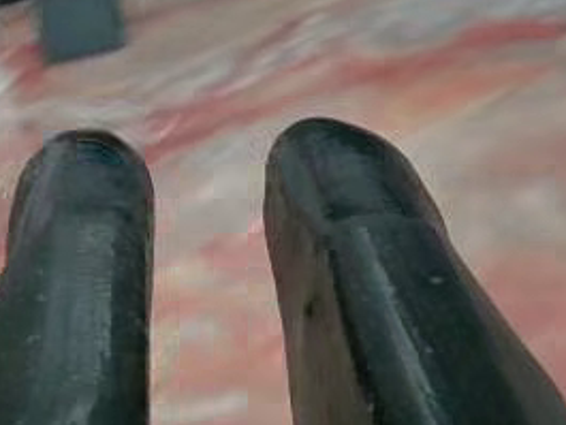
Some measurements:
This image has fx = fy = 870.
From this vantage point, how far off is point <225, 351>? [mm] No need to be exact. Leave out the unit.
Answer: 302
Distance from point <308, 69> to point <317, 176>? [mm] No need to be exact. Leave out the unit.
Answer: 434
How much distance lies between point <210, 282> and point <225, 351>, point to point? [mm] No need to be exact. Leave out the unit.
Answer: 42
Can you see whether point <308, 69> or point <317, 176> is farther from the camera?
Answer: point <308, 69>
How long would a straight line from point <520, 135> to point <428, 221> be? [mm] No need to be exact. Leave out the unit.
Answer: 334
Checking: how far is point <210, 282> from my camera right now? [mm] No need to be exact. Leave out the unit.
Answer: 338
